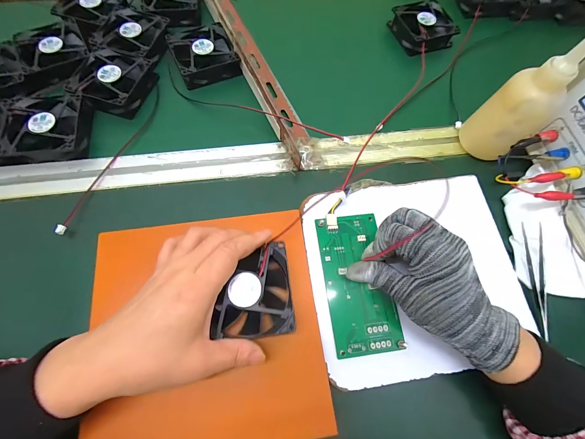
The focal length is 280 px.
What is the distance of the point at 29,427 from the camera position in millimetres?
192

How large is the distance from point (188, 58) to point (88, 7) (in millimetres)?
174

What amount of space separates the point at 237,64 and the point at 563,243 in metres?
0.449

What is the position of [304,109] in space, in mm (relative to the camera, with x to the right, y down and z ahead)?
(25, -222, 562)

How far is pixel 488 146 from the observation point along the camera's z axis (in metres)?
0.332

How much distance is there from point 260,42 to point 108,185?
0.364 m

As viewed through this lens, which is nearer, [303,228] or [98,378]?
[98,378]

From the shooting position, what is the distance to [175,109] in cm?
36.9

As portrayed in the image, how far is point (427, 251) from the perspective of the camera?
21.8 cm

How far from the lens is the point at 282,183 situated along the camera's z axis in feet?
1.104

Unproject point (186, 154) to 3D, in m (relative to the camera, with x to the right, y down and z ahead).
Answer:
(-0.128, -0.078, 0.336)

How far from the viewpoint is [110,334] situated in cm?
19.1

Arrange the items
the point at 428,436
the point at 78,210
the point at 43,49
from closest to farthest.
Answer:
the point at 428,436 → the point at 78,210 → the point at 43,49

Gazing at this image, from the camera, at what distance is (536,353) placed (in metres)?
0.217

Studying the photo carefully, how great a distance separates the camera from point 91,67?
358 mm

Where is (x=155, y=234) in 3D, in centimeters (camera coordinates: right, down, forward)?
(-13.3, 1.5, 27.2)

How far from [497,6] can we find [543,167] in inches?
12.44

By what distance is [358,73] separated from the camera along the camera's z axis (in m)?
0.539

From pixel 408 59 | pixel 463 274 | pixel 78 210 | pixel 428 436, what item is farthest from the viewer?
pixel 408 59

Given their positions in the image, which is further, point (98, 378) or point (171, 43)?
point (171, 43)

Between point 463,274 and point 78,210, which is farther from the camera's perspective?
point 78,210

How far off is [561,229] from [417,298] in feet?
0.704

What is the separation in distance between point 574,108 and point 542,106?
0.183 feet
